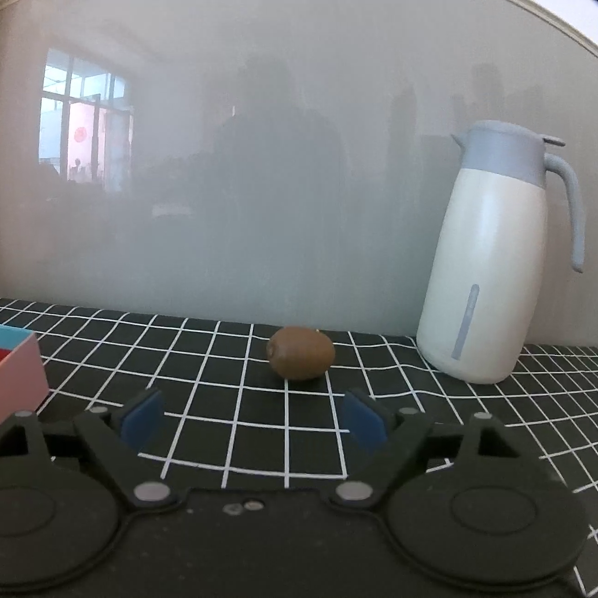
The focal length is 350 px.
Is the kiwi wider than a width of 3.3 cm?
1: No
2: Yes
2
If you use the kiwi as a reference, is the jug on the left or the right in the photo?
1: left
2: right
2
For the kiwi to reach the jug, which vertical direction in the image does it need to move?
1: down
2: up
2
